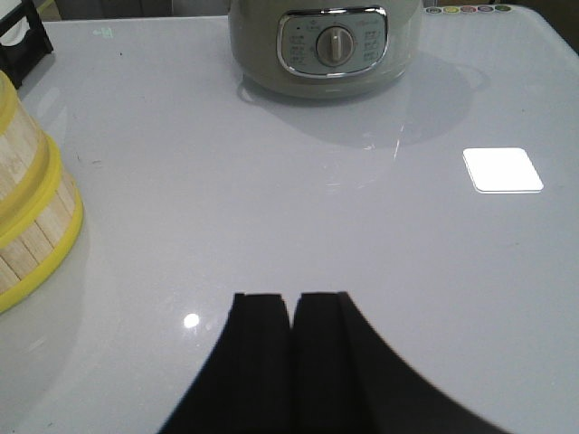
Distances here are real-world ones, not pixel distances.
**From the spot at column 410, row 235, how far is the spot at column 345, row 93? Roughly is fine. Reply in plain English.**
Roughly 22cm in a straight line.

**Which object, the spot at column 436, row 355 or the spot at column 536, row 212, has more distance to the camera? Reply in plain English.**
The spot at column 536, row 212 is further.

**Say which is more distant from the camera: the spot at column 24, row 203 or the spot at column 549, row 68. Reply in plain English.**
My answer is the spot at column 549, row 68.

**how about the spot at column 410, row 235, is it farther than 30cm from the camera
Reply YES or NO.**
YES.

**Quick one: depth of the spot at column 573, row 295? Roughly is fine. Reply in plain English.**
I'd say 35cm.

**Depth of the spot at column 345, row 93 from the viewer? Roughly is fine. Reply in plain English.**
It's about 54cm away.

